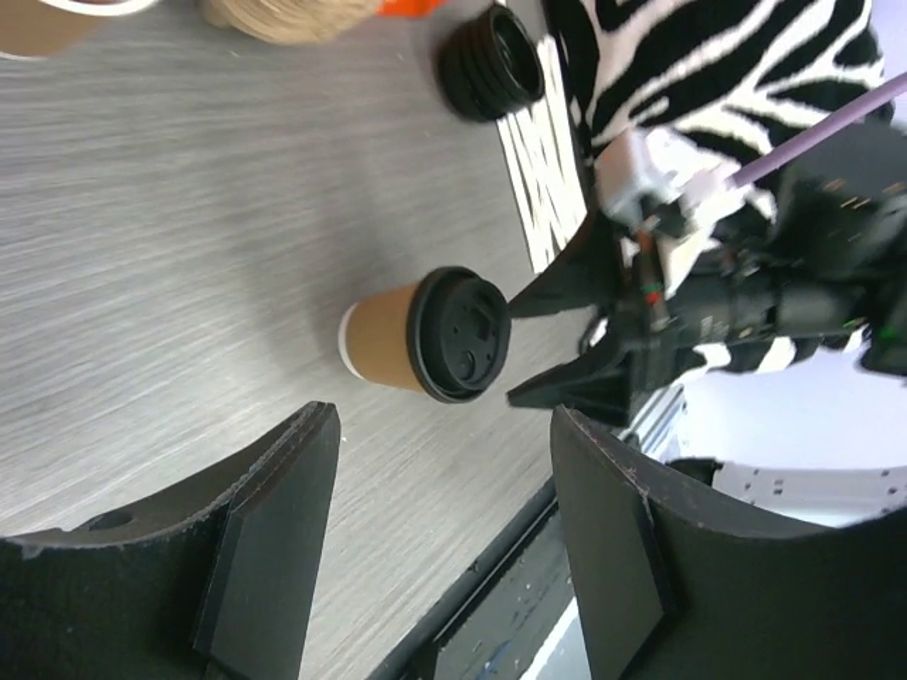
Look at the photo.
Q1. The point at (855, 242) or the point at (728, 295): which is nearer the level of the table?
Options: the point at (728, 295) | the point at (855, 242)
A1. the point at (728, 295)

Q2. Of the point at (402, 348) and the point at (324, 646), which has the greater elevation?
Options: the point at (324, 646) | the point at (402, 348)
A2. the point at (402, 348)

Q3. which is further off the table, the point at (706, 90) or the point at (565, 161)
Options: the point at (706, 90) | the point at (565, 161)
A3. the point at (706, 90)

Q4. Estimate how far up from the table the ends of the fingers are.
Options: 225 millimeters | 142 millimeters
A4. 225 millimeters

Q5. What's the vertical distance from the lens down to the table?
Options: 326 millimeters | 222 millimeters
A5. 326 millimeters

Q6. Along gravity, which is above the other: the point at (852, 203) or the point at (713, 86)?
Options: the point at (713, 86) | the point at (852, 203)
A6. the point at (852, 203)

